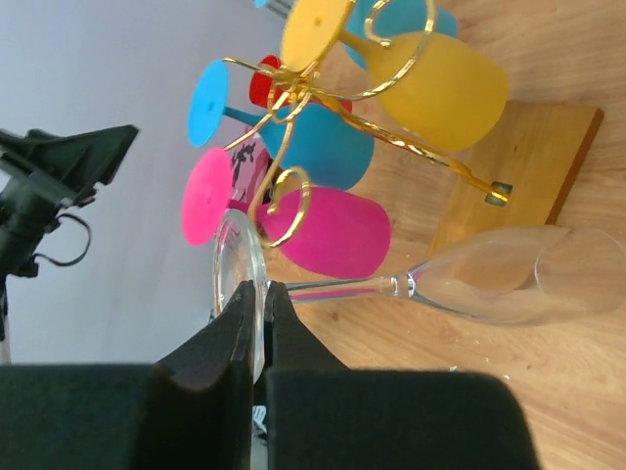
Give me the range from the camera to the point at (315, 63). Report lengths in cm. 27.3 cm
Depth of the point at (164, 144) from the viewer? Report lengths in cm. 86.2 cm
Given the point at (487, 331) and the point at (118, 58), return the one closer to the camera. the point at (487, 331)
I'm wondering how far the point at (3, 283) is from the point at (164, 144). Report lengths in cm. 49.8 cm
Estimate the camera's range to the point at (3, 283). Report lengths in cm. 42.9 cm
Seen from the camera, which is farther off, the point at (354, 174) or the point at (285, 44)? the point at (354, 174)
